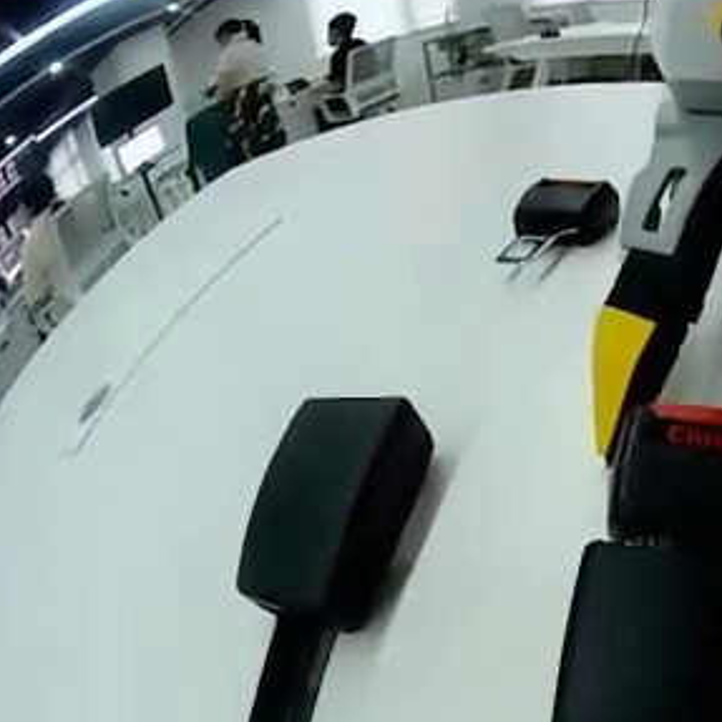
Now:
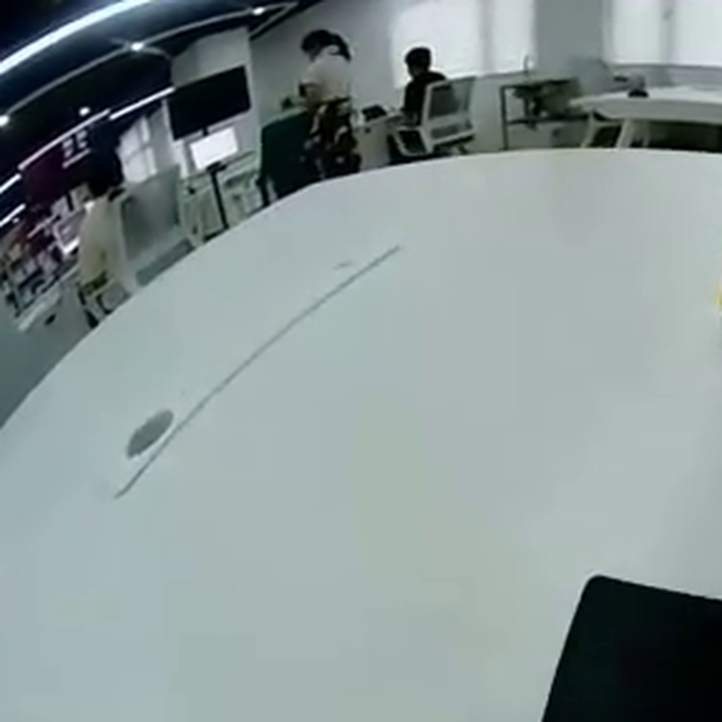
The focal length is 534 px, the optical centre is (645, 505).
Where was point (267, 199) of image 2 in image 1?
[198, 186]
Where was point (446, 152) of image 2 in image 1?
[372, 113]
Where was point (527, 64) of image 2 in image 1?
[448, 16]
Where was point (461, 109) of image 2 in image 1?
[384, 70]
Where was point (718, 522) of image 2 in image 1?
[445, 355]
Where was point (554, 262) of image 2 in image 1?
[396, 200]
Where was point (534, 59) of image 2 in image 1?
[455, 10]
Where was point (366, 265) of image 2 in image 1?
[259, 232]
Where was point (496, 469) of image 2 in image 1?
[312, 352]
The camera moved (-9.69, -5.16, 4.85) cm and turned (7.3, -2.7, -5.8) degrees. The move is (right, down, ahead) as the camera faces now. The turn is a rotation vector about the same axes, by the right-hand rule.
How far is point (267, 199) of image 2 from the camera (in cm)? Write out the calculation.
Same point in image 1: (198, 186)
Lens distortion: too large to triangulate
Depth by eye ≈ 194.5 cm
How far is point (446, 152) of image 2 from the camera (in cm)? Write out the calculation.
Same point in image 1: (372, 113)
Lens distortion: too large to triangulate
Depth by eye ≈ 330.8 cm
